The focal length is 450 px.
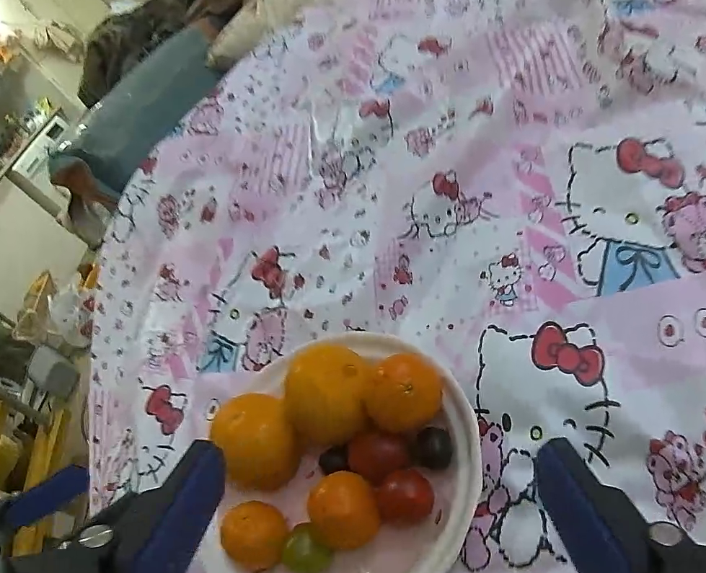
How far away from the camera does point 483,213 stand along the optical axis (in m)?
0.31

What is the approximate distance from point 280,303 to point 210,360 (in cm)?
7.8

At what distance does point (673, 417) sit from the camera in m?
0.17

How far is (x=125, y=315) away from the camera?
1.587 ft

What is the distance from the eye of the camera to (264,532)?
8.97 inches

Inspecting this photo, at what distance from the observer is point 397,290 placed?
1.043 ft

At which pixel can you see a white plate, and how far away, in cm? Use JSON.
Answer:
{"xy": [456, 538], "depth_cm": 18.0}

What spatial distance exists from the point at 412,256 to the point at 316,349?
104mm

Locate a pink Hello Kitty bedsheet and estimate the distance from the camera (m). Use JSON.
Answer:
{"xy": [651, 135], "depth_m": 0.258}

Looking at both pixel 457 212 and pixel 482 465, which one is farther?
pixel 457 212

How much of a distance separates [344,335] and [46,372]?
1868mm

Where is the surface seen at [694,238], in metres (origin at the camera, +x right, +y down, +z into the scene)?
(0.198, -0.033, 0.203)

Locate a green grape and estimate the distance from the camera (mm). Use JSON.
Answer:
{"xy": [306, 551], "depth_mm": 217}

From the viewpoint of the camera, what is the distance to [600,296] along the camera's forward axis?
22.5cm

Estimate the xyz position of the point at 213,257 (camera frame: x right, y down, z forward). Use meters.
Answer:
(-0.149, -0.032, 0.462)

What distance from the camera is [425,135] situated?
1.293ft

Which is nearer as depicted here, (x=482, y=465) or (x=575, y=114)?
(x=482, y=465)

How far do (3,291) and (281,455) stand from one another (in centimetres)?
244.5

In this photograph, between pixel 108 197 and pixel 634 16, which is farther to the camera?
pixel 108 197

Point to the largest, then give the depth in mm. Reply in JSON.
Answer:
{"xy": [254, 441], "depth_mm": 253}

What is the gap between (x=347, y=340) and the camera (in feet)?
0.98
